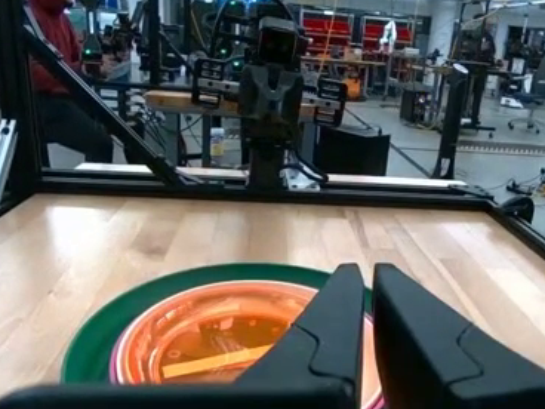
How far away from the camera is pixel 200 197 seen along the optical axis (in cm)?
76.3

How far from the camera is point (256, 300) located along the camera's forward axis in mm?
402

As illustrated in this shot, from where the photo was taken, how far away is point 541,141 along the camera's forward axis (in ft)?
15.034

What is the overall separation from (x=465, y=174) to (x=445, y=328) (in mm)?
4268

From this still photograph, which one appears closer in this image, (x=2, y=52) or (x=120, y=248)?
(x=120, y=248)

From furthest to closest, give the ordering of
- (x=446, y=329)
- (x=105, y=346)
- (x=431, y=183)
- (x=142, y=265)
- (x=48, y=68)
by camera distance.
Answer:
(x=431, y=183), (x=48, y=68), (x=142, y=265), (x=105, y=346), (x=446, y=329)

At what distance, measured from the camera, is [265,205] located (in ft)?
2.467

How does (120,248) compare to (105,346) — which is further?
(120,248)

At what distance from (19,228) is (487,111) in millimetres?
5229

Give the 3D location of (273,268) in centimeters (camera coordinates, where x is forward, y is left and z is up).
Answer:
(44.4, -0.2, -6.0)

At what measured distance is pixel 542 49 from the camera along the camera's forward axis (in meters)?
4.568

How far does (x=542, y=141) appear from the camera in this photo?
4.575 metres

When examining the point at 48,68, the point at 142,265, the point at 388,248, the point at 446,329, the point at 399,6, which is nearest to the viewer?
the point at 446,329

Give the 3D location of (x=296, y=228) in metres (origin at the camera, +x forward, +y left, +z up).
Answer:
(0.667, -0.035, -0.034)

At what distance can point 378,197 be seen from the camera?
769 millimetres

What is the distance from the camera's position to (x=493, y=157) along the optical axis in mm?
4484

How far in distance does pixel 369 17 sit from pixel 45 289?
193.31 inches

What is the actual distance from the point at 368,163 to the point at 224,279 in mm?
2634

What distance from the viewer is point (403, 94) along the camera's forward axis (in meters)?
4.945

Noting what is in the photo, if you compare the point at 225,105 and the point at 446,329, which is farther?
the point at 225,105

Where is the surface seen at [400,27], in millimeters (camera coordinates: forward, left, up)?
(4835, -1313, 1804)

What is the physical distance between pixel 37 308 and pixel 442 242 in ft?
1.587

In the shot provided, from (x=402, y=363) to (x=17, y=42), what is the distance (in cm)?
74.3
